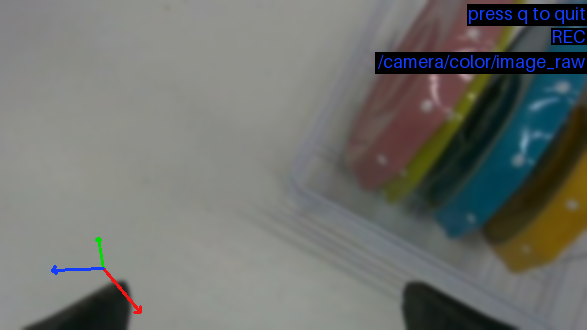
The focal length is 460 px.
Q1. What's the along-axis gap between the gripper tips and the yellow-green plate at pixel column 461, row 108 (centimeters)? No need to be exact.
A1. The yellow-green plate at pixel column 461, row 108 lies ahead of the gripper tips, along the gripper axis, by 15 cm.

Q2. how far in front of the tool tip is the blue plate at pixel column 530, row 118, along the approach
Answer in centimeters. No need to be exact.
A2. Ignoring sideways offset, the blue plate at pixel column 530, row 118 is ahead of the fingertips along the gripper's axis by 15 cm.

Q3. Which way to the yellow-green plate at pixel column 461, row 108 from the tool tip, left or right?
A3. Compared with the jaws, the yellow-green plate at pixel column 461, row 108 is off to the right.

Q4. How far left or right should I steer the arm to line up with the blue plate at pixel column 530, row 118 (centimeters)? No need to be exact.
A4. The left-right offset of the blue plate at pixel column 530, row 118 with respect to the end effector is 16 cm to the right.

